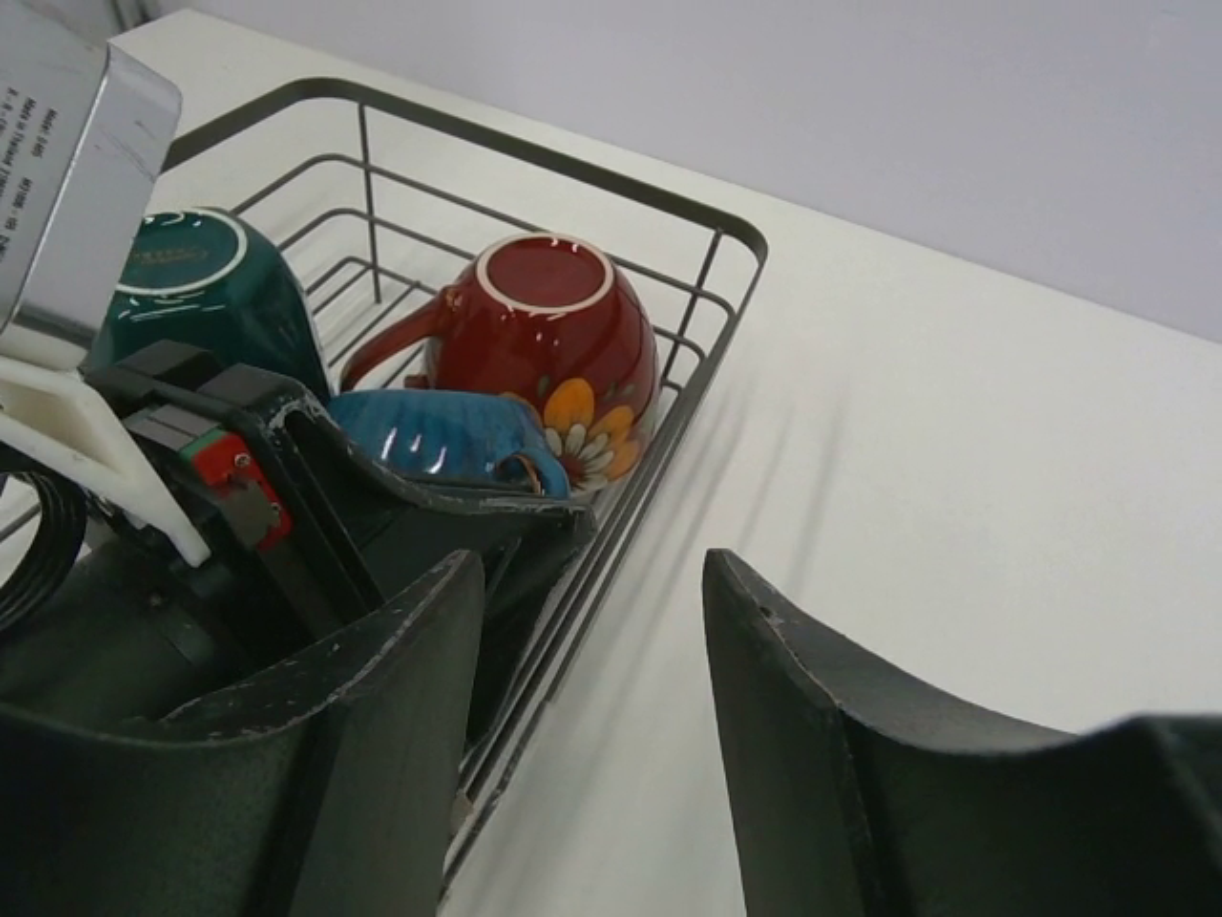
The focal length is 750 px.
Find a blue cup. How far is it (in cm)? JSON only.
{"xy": [443, 434], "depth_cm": 22.6}
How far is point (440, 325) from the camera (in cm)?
29.7
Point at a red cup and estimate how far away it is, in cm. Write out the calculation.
Pixel: (541, 325)
Endpoints: (433, 302), (656, 401)
Size in pixels = sqrt((656 - 433)^2 + (401 - 302)^2) = 244 px
True size ≈ 10.1 cm
Depth = focal length * true size / size in pixels = 750 * 10.1 / 244 = 31.0 cm
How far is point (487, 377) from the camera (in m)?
0.290
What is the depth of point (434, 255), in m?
0.480
